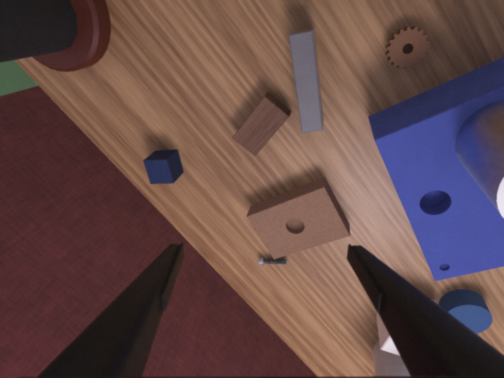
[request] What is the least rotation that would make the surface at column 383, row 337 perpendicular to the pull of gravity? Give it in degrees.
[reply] 89°
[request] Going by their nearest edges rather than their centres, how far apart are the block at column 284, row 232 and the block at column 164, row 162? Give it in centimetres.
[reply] 7.8 cm
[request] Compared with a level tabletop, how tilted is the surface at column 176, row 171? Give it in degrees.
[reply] 90°
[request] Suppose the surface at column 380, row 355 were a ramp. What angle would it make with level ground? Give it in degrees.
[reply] 88°
